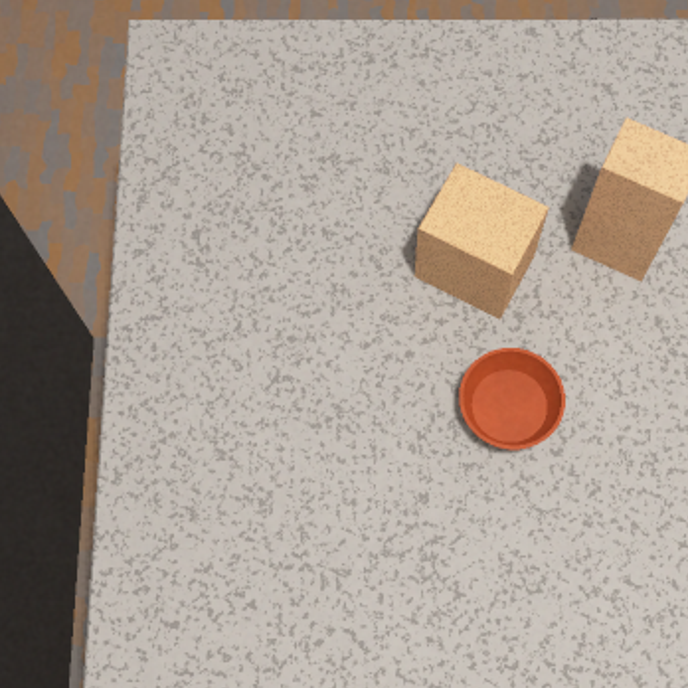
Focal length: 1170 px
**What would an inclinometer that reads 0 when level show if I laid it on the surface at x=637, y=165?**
0°

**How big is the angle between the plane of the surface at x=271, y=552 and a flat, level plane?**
0°

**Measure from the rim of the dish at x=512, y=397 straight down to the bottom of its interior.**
21 mm

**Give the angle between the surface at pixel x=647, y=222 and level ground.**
90°

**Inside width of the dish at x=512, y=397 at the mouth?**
75 mm

